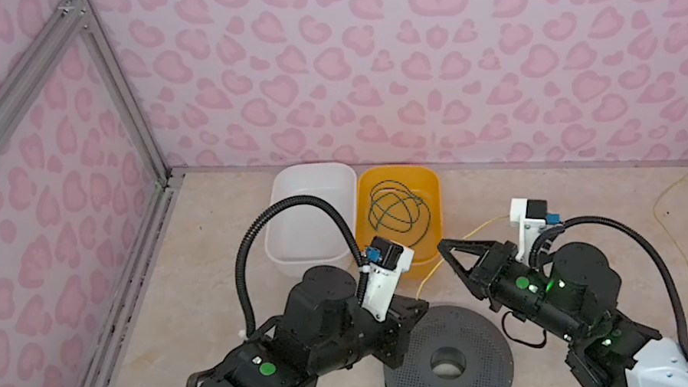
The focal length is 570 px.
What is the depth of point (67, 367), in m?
0.948
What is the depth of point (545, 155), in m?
1.257
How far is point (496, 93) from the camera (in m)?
1.129
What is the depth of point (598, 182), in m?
1.211
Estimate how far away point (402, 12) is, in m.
1.001
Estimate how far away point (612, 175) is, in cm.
122.8
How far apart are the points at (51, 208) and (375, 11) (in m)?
0.624
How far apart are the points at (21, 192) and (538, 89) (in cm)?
89.9
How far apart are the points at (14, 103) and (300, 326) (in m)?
0.534
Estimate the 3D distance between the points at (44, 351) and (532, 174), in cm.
94.8
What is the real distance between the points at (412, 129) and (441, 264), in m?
0.516
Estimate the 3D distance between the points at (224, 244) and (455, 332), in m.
0.498
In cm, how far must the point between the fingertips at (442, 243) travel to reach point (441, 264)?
3.0
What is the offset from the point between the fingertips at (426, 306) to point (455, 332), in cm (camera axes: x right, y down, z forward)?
5.2, 6.5, 15.2
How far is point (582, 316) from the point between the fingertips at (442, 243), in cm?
21.4
